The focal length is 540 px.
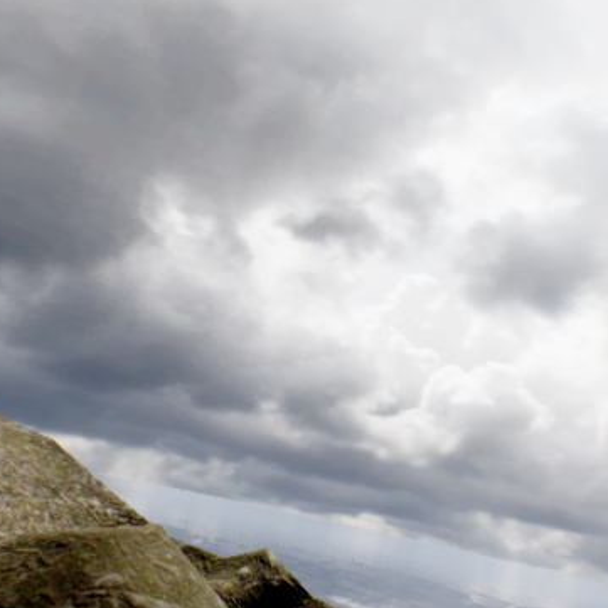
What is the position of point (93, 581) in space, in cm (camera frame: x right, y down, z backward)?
(-836, 1119, -2411)

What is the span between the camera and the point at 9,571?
80.0 feet

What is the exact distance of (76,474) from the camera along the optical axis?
5877cm

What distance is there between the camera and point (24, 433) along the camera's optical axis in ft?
208

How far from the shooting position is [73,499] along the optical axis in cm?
5339

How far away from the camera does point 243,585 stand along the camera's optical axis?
4406cm

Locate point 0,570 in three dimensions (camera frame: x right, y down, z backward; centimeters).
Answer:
(-1220, 1074, -2454)

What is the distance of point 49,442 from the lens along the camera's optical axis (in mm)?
63484

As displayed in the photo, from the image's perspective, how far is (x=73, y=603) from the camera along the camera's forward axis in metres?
23.1

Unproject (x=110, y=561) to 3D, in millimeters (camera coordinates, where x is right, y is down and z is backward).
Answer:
(-8195, 11065, -25577)

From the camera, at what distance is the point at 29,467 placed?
5419cm

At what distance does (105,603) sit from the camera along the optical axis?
2332 cm
